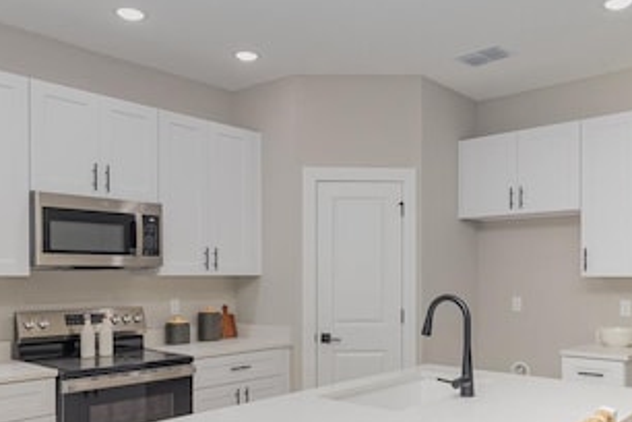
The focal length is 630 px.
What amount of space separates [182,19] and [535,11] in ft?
6.23

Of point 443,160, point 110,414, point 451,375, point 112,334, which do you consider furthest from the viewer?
point 443,160

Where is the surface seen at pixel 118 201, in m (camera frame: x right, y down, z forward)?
(-1.14, -0.04, 3.80)

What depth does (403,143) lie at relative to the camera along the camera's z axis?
14.6ft

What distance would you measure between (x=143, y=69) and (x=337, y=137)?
1369 millimetres

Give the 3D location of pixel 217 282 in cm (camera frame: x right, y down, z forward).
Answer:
(-72, 54, 470)

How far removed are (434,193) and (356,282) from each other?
86 centimetres

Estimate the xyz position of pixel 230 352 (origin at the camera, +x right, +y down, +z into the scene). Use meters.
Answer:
(-0.53, 0.89, 3.91)

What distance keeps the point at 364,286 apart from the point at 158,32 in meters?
2.05

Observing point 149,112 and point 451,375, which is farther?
point 149,112

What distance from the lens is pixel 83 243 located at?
361cm

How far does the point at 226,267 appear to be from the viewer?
4390 millimetres

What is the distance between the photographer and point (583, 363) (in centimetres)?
376

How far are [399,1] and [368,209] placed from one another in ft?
4.98

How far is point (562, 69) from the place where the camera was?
14.1 ft

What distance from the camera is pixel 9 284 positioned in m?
3.63

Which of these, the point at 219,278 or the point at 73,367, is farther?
the point at 219,278

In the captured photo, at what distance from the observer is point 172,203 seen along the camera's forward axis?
410cm

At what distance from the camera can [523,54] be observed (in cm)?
406

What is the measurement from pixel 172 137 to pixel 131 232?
0.69 meters

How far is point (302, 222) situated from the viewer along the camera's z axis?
439 centimetres

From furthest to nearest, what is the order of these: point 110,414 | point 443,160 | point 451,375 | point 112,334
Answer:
1. point 443,160
2. point 112,334
3. point 110,414
4. point 451,375
